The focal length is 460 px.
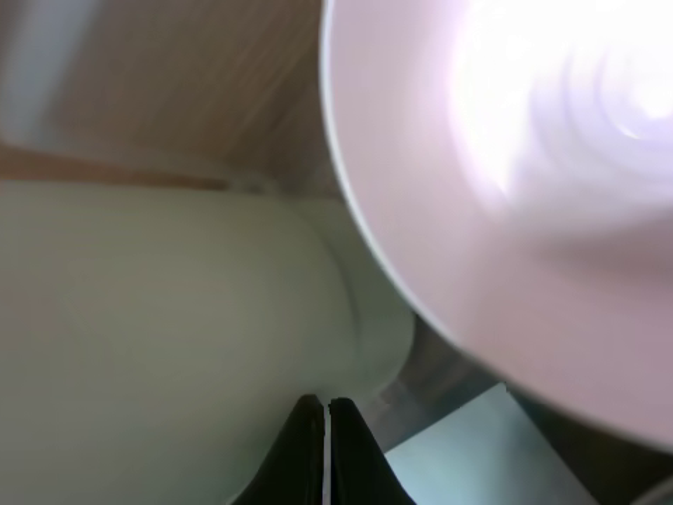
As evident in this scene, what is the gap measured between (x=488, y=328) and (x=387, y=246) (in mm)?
23

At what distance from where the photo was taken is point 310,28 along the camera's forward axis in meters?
0.160

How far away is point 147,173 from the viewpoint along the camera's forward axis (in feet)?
0.704

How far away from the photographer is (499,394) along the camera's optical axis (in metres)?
0.143

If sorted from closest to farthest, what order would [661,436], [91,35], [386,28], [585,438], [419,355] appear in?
[661,436]
[386,28]
[585,438]
[419,355]
[91,35]

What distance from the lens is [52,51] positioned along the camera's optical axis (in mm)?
239

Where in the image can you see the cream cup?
(90, 323)

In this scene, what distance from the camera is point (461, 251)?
0.302 feet

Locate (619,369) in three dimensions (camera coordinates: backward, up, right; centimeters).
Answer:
(-7.6, -2.0, 4.7)

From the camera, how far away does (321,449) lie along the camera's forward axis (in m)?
0.077

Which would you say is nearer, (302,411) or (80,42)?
(302,411)

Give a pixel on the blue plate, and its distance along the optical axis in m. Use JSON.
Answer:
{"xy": [474, 449], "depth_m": 0.150}

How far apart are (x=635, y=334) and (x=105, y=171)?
23.4 cm

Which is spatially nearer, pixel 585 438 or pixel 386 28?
pixel 386 28

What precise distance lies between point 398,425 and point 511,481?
0.040 m

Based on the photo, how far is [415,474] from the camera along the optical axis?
0.163 m

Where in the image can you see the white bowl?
(579,198)

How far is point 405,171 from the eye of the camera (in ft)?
0.302

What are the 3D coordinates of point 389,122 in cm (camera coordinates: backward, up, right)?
(-9.1, 2.6, 1.0)
